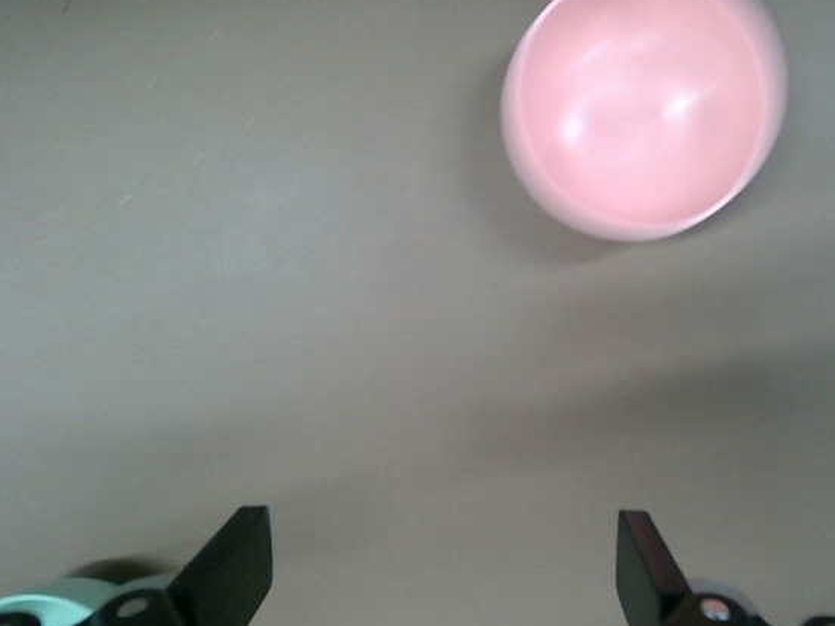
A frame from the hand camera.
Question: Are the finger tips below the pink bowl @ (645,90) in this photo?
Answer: yes

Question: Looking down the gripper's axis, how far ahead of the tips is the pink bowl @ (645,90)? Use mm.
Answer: ~198 mm

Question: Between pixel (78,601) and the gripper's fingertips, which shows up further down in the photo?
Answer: pixel (78,601)

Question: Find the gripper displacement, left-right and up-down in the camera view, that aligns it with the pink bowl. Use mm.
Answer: 104 mm right / 166 mm up

